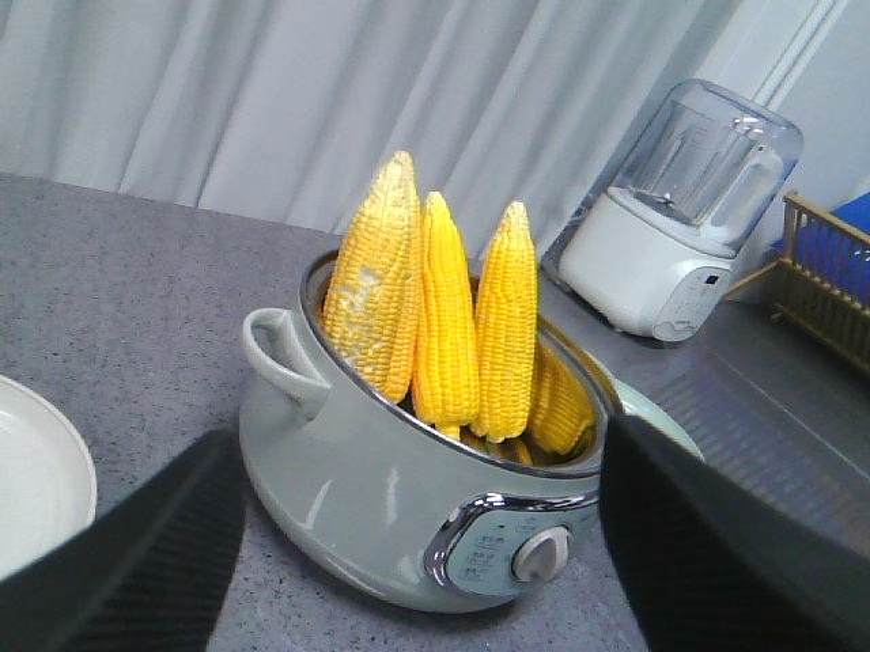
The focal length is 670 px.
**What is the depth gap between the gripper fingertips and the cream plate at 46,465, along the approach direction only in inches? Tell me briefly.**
Approx. 8.5 inches.

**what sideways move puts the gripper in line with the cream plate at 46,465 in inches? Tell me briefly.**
Should be 7.9 inches left.

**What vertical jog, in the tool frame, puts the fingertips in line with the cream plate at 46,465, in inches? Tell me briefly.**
The gripper should go 5.9 inches down.

